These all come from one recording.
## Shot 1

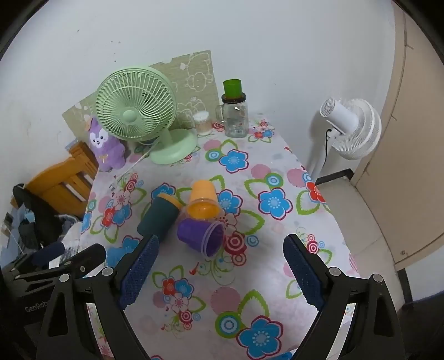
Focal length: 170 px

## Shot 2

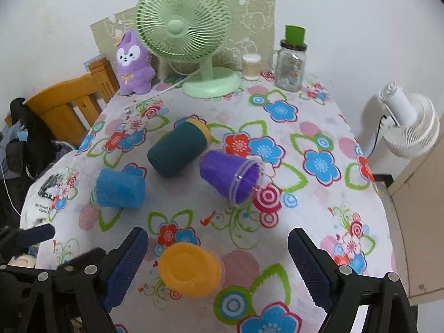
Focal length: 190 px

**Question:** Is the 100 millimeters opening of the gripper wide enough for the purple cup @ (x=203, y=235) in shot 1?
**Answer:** yes

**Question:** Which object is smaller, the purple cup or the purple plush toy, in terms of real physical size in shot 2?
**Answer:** the purple cup

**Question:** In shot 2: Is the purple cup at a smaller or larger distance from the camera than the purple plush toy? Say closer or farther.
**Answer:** closer

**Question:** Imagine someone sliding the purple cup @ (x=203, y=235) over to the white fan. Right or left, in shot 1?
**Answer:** right

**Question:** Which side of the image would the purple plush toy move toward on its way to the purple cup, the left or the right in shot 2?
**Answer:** right

